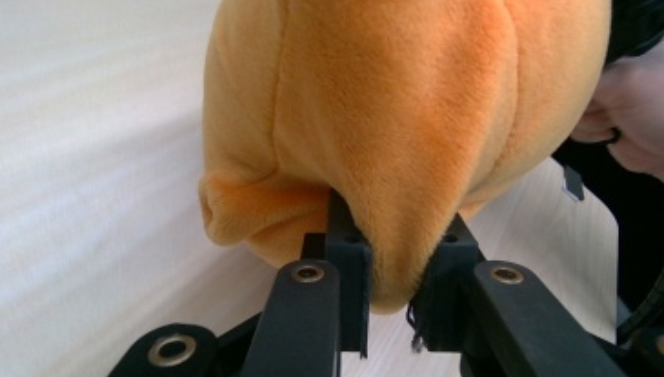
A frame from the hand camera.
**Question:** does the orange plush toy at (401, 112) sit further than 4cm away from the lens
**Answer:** Yes.

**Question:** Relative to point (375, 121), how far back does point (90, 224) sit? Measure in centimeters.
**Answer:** Around 9cm.

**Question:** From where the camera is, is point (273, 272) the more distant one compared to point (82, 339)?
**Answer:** Yes.

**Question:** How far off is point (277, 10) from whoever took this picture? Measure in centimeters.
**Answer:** Around 7cm.

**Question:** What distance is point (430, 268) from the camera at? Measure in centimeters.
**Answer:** Around 8cm.

